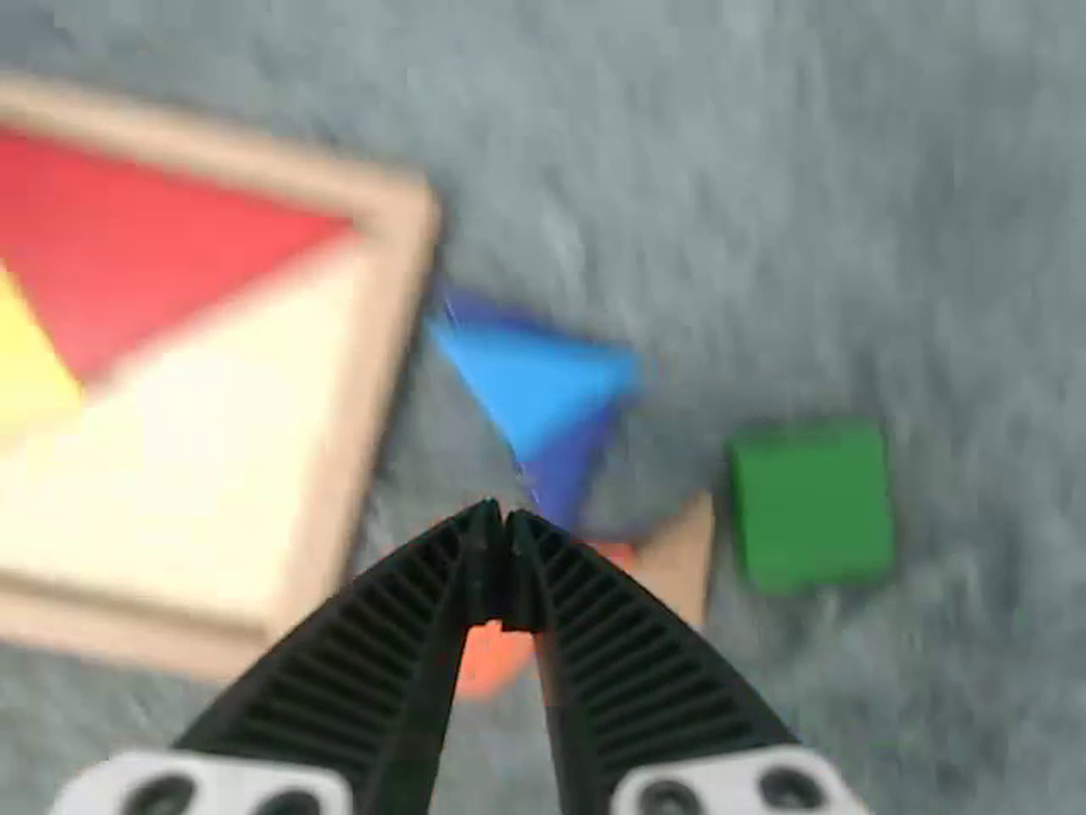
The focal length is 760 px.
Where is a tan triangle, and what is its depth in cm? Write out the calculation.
Location: (672, 559)
Edge pixels: (637, 554), (707, 561)
Size in pixels = √((707 - 637)² + (561 - 554)²) = 70 px
True size ≈ 1.7 cm
Distance from the camera = focal length × true size / size in pixels = 760 × 1.7 / 70 = 18.5 cm
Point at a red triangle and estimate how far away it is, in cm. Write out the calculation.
Location: (119, 247)
Edge pixels: (129, 348), (175, 175)
Size in pixels = √((175 - 129)² + (348 - 175)²) = 179 px
True size ≈ 3.9 cm
Distance from the camera = focal length × true size / size in pixels = 760 × 3.9 / 179 = 16.6 cm
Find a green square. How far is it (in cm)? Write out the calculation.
Location: (811, 491)
Edge pixels: (806, 432), (821, 583)
Size in pixels = √((821 - 806)² + (583 - 432)²) = 152 px
True size ≈ 3.6 cm
Distance from the camera = focal length × true size / size in pixels = 760 × 3.6 / 152 = 18.0 cm
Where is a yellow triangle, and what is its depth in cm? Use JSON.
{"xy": [39, 389], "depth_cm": 16.6}
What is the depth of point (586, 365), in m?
0.175
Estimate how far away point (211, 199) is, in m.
0.168
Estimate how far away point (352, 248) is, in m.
0.171
